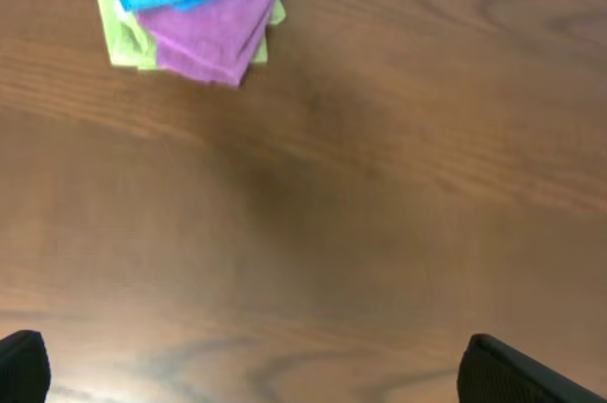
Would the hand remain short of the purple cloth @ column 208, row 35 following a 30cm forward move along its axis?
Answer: Yep
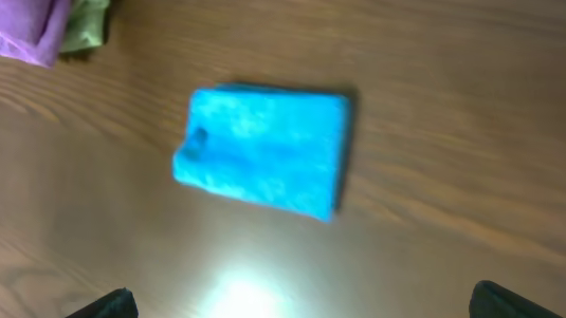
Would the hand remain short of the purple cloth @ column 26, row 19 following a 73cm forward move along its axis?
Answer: Nope
